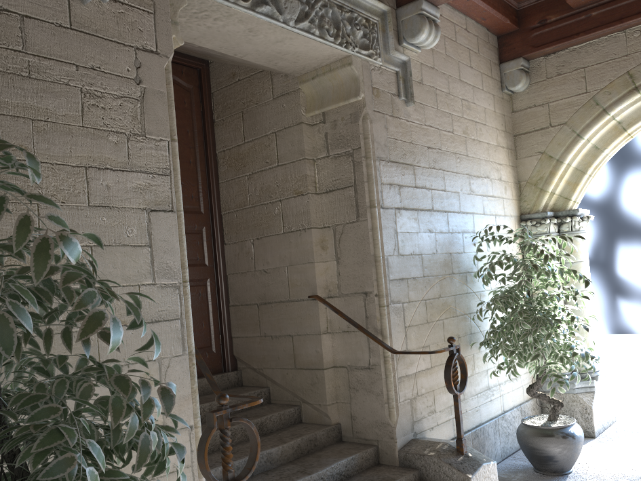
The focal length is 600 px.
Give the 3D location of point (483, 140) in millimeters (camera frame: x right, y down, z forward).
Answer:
(1198, -734, 4468)

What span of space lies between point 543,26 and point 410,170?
1.93m

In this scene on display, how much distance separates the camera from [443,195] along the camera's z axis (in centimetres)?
390

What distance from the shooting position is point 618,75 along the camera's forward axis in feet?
14.5

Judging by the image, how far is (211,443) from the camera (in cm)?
304

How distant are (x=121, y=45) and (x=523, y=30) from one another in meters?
3.53

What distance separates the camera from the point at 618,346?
10.0m

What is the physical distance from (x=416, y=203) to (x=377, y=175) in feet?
1.36

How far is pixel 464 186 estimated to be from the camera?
4.15 m

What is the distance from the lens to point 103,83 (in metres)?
2.12

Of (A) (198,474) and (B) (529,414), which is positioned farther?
(B) (529,414)

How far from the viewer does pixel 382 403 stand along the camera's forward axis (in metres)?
3.25

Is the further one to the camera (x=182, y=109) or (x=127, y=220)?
(x=182, y=109)

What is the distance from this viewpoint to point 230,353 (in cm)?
390

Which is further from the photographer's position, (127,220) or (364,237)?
(364,237)

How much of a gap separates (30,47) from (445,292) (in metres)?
2.70

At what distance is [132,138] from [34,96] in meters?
0.36

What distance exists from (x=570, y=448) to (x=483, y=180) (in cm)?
190

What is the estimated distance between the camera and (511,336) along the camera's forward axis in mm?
3749

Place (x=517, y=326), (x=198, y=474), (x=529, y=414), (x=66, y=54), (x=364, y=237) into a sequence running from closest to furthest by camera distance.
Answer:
(x=66, y=54)
(x=198, y=474)
(x=364, y=237)
(x=517, y=326)
(x=529, y=414)

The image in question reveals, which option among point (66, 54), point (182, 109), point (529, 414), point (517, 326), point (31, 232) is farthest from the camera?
point (529, 414)

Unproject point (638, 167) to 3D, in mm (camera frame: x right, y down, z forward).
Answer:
(3137, -719, 6017)

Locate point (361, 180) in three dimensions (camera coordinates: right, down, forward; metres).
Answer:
(0.23, -0.33, 3.35)
